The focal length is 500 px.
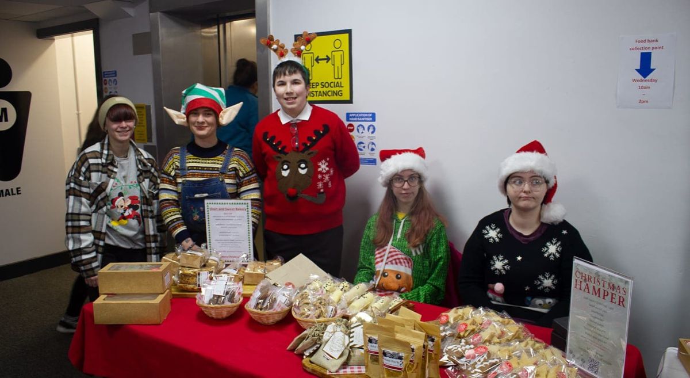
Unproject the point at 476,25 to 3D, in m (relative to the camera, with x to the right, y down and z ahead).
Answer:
(0.74, -0.91, 2.80)

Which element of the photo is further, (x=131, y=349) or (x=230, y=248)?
(x=230, y=248)

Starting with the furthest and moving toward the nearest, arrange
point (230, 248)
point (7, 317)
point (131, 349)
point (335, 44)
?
1. point (7, 317)
2. point (335, 44)
3. point (230, 248)
4. point (131, 349)

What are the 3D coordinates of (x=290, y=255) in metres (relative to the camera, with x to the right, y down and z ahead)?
(-0.32, 0.39, 2.97)

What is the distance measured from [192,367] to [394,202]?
134cm

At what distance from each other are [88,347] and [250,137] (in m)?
2.07

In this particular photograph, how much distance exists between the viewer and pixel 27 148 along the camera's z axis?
5008mm

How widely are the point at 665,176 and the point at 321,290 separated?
1.74m

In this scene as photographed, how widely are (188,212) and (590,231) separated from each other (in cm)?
214

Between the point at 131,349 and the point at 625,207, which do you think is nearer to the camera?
the point at 131,349

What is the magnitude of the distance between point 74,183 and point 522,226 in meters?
2.27

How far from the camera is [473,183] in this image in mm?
2943

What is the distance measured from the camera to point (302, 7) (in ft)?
11.3

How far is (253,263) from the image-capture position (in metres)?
2.36

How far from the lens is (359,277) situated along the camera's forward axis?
8.72 feet

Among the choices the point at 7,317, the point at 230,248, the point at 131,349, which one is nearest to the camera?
the point at 131,349

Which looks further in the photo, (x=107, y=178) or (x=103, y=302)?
(x=107, y=178)

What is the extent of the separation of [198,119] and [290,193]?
24.7 inches

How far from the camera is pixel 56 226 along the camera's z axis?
5.32 meters

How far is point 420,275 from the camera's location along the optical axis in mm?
2559

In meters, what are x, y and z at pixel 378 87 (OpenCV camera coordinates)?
(0.21, -0.65, 3.22)

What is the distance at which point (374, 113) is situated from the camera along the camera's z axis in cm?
326

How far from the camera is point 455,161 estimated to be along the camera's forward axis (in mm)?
2990
